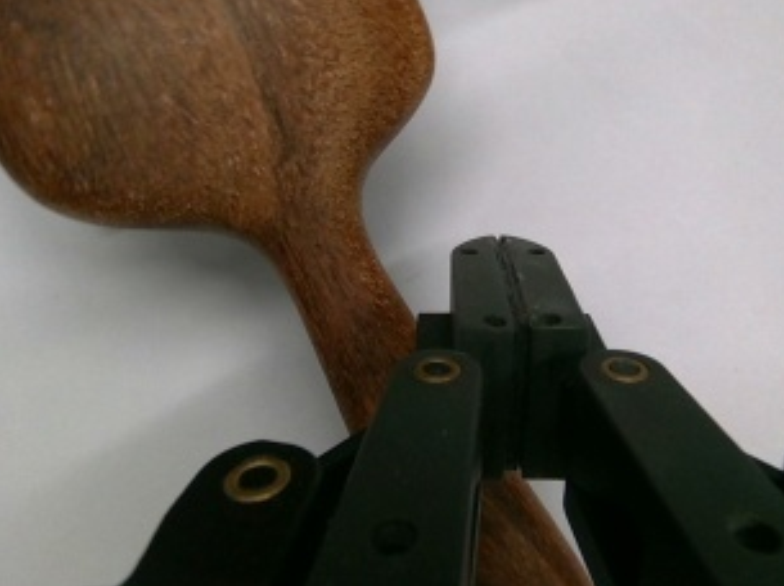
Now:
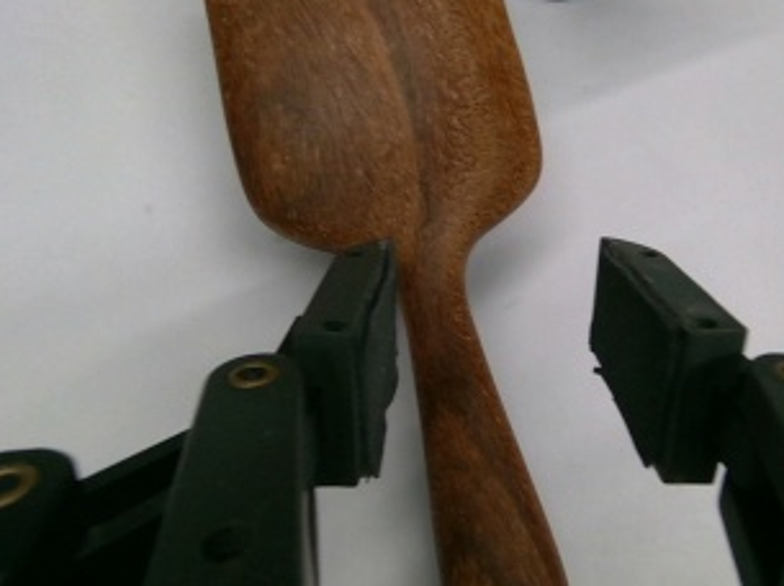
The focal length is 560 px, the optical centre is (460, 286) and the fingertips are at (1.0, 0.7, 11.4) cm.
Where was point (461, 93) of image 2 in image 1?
out of view
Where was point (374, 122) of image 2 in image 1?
[170, 22]
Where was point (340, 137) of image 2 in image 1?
[124, 54]
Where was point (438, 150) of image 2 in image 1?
[279, 46]
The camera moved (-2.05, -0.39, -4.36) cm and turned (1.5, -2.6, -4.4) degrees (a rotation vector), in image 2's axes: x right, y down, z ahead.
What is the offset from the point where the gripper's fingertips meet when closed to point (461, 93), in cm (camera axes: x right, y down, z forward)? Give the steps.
Same point in image 1: out of view, so can't triangulate
Depth by eye ≈ 14.6 cm
Right of the camera = (x − centre x) × depth ÷ focal length = (461 − 460) × 14.6 ÷ 560 = 0.0 cm
Down from the camera = (y − centre y) × depth ÷ focal length = (93 − 286) × 14.6 ÷ 560 = -5.0 cm
From the fingertips = (right, down, depth) − fingertips = (0.0, -5.0, 14.6) − (1.0, 0.7, 11.4) = (-1.0, -5.7, 3.2) cm
Between the fingers? no
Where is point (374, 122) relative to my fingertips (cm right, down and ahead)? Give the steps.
Same point in image 1: (170, 22)
Lens distortion: small
Corrected for the turn = (170, 22) rotated by (-1.5, 2.6, 4.4) degrees = (224, 25)
Parallax in x = 224 − 374 = -150 px
Pixels from centre = 224 − 460 = -236 px
Depth = (focal length × move right − pixels from centre × move ahead) ÷ parallax = (560 × (-2.05) − (-236) × (-4.36)) ÷ (-150) = (-1148 − 1028.96) ÷ (-150) = -2176.96 ÷ (-150) = 14.5 cm
Right of the camera = (x − centre x) × depth ÷ focal length = (374 − 460) × 14.5 ÷ 560 = -2.2 cm
Down from the camera = (y − centre y) × depth ÷ focal length = (122 − 286) × 14.5 ÷ 560 = -4.2 cm
From the fingertips = (right, down, depth) − fingertips = (-2.2, -4.2, 14.5) − (1.0, 0.7, 11.4) = (-3.2, -4.9, 3.1) cm
Between the fingers? no
